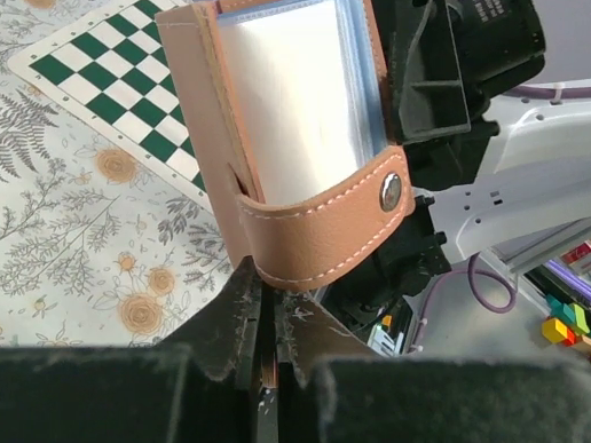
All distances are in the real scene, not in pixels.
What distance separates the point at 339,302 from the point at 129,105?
13.62 inches

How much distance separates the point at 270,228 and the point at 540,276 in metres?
0.92

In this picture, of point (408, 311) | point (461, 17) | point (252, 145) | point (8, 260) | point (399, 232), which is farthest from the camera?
point (408, 311)

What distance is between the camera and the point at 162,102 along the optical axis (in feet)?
2.03

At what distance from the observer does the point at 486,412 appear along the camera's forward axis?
0.106 ft

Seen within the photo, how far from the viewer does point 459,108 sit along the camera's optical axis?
24.1cm

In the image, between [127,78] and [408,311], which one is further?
[408,311]

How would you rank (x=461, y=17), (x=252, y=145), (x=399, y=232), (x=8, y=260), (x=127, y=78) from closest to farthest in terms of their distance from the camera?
(x=252, y=145) → (x=461, y=17) → (x=8, y=260) → (x=399, y=232) → (x=127, y=78)

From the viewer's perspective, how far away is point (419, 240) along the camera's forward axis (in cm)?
51.4

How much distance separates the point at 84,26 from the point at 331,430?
2.283ft

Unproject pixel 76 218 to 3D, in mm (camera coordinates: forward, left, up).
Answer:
(469, 213, 3)

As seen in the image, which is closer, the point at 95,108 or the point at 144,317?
the point at 144,317

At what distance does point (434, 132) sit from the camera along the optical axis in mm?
212

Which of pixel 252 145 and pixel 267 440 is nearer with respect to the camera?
pixel 252 145

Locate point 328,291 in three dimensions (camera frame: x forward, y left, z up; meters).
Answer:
(0.594, -0.038, -0.083)

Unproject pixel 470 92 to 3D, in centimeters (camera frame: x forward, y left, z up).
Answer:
(32.7, -11.5, 8.6)

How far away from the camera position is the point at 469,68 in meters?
0.31

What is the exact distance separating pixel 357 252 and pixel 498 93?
270 millimetres

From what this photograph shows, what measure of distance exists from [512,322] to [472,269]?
103 millimetres

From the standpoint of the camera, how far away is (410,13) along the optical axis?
0.21 m

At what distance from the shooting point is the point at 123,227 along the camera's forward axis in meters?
0.49

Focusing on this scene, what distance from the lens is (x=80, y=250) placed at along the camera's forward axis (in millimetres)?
454

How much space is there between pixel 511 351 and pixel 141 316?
0.56m
